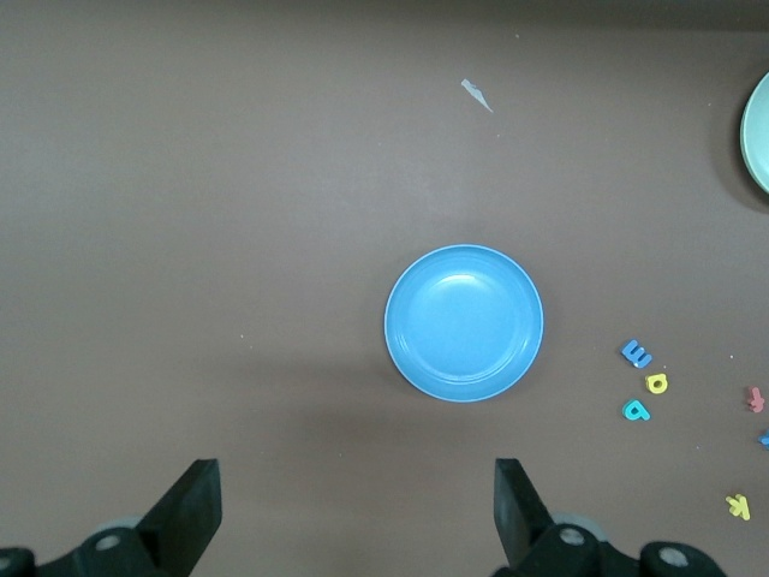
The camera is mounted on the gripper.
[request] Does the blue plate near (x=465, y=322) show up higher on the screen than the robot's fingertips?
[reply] yes
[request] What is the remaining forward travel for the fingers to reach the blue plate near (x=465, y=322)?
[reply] 430 millimeters
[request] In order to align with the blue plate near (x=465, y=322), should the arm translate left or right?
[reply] right
